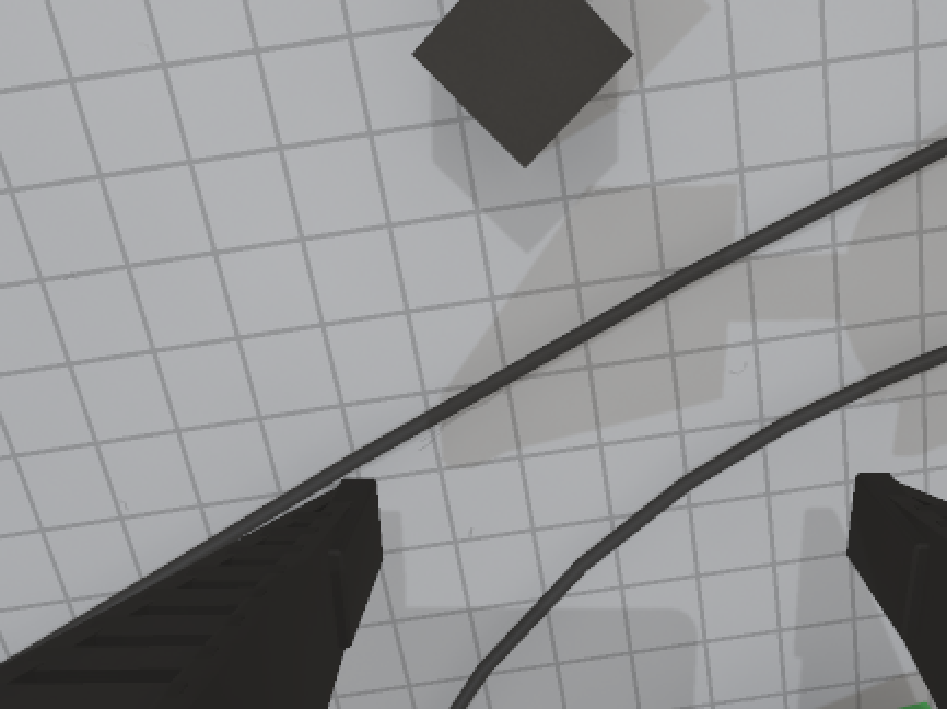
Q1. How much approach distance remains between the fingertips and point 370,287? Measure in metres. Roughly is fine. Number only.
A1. 0.02

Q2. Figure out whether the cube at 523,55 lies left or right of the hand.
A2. left

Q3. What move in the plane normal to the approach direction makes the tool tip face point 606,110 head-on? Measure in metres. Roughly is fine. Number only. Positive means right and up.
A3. (+0.00, +0.06)

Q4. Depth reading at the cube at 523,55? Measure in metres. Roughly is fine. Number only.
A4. 0.12

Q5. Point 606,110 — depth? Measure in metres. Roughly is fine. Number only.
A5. 0.14

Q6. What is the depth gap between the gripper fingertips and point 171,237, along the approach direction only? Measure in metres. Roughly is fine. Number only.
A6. 0.02

